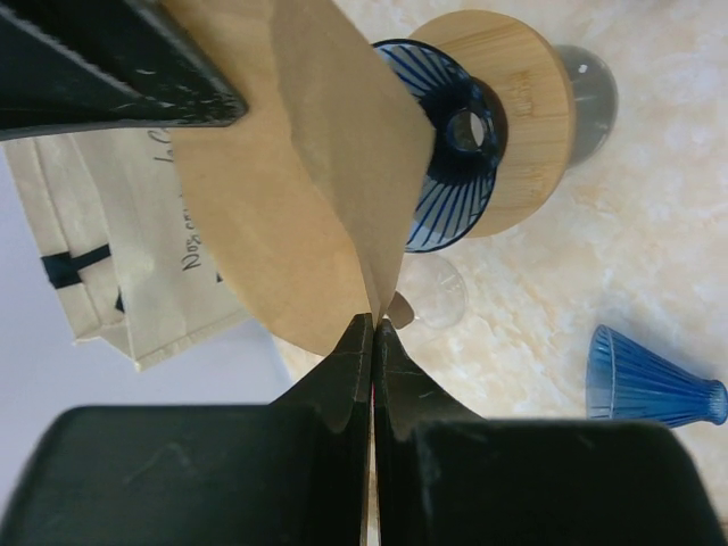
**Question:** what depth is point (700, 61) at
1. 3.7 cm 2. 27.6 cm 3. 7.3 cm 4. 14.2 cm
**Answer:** 2

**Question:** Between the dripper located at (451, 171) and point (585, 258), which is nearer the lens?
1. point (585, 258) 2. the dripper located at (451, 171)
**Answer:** 2

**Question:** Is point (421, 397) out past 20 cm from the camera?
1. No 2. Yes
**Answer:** 1

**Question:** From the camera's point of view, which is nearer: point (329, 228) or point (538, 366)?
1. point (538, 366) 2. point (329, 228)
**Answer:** 2

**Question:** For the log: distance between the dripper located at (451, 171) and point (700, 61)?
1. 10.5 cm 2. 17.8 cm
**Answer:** 2

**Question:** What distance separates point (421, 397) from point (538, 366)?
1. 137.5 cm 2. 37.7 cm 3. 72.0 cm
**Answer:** 2

